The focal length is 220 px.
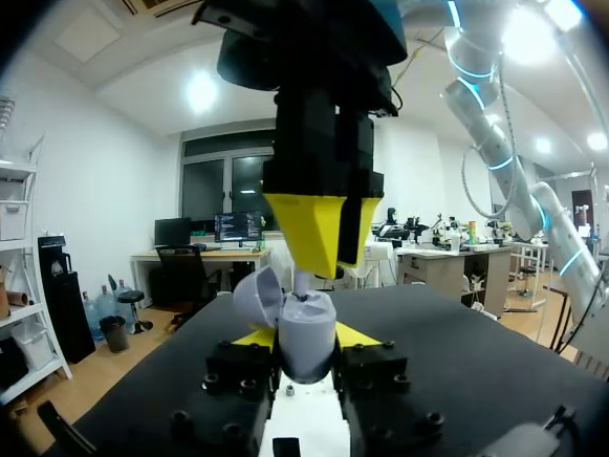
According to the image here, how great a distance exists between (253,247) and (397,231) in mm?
1564

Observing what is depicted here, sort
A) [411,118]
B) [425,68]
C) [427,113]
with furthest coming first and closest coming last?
[411,118]
[427,113]
[425,68]

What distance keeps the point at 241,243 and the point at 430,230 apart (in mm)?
2247

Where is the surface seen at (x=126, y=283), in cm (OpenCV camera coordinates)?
(-206.9, 60.1, 187.9)

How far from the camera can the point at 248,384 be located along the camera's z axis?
63 millimetres

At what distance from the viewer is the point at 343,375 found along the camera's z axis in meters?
0.068

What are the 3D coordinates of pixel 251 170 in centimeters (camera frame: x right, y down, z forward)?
(-75.6, -83.1, 300.3)

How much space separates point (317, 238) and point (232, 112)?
118.16 inches

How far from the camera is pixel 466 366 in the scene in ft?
0.670

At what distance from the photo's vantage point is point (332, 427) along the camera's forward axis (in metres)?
0.149

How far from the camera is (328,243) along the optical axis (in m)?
0.085

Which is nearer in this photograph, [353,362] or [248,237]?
[353,362]

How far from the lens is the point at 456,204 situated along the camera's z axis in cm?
270.0

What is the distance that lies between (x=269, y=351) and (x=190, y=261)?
1.853 m

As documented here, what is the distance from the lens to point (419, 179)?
265.3cm

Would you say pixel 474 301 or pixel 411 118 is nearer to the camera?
pixel 474 301

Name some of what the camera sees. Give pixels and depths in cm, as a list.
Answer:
- earbud [300, 285]: 9.7 cm

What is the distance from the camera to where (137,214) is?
2.201 meters
